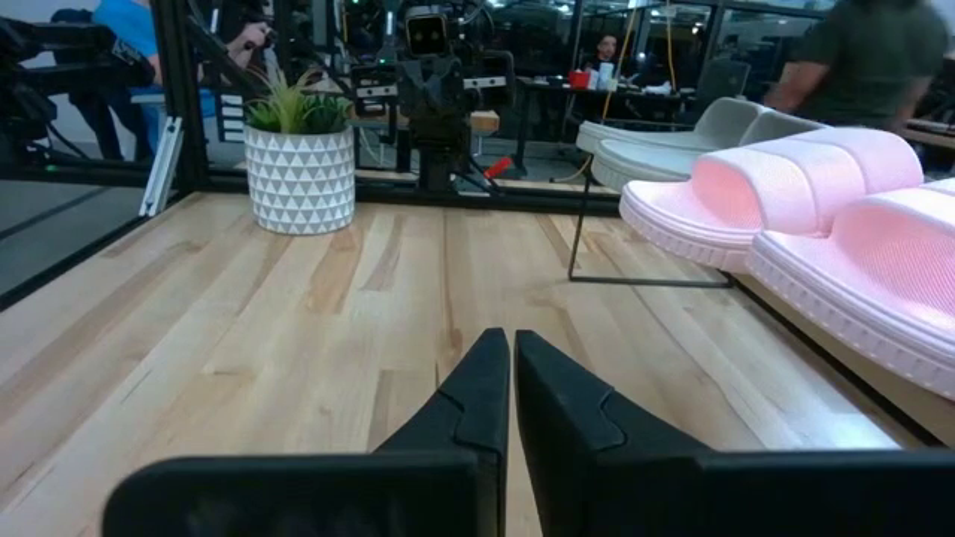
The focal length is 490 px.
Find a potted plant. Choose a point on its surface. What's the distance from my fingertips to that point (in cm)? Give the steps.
Where the fingertips would meet: pixel (522, 347), depth ~ 10.9 cm
Potted plant: pixel (300, 151), depth ~ 56.4 cm
Forward = object depth - fingertip depth = 56.4 - 10.9 = 45.5 cm
Right of the fingertips ~ -21.3 cm
Down from the fingertips ~ -15.0 cm
Straight-line distance = sqrt(forward**2 + right**2 + down**2) = sqrt(45.5**2 + (-21.3)**2 + (-15.0)**2) = 52.4 cm
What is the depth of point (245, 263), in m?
0.523
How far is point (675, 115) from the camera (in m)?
4.548
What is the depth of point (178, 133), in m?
0.672
